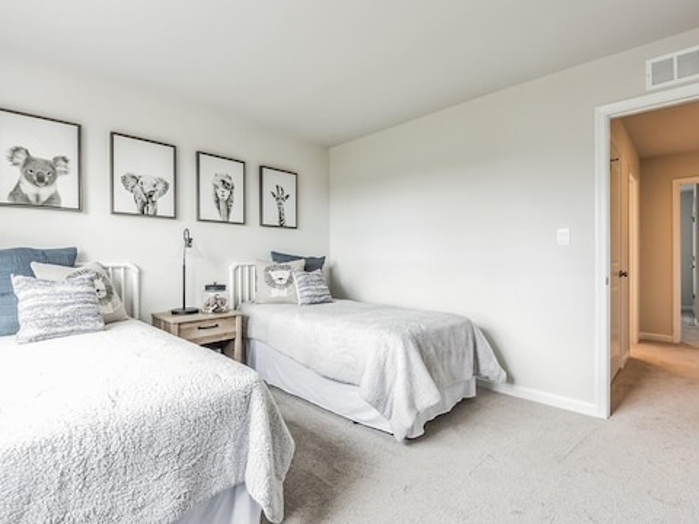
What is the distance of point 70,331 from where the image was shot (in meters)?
1.93

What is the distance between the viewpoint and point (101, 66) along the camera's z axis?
2507mm

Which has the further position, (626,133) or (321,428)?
(626,133)

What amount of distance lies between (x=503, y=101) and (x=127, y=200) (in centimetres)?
306

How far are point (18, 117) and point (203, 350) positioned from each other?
2.06 m

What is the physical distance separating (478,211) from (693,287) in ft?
18.8

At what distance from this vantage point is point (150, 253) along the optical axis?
2.93m

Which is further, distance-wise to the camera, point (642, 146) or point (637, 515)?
point (642, 146)

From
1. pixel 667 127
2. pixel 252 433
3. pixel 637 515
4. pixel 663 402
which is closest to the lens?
pixel 252 433

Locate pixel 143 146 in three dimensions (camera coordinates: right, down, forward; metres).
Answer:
(-1.64, -0.92, 2.87)

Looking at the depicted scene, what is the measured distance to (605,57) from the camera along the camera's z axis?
262 centimetres

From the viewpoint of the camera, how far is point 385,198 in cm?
392

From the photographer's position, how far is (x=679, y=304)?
196 inches

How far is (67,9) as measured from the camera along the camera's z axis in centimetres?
193

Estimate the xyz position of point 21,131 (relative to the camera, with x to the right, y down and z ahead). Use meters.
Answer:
(-2.14, -0.84, 2.31)

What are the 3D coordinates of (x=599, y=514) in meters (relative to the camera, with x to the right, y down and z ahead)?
(1.05, 1.07, 1.65)

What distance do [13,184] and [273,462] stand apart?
2450 mm

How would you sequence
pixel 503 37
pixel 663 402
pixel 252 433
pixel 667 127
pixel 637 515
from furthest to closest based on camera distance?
pixel 667 127 → pixel 663 402 → pixel 503 37 → pixel 637 515 → pixel 252 433

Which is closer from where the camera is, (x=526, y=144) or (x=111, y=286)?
(x=111, y=286)

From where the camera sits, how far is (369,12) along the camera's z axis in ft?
6.73

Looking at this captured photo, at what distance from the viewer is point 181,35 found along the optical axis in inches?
86.5

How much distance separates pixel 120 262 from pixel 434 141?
2.87 meters

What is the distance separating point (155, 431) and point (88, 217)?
217 cm
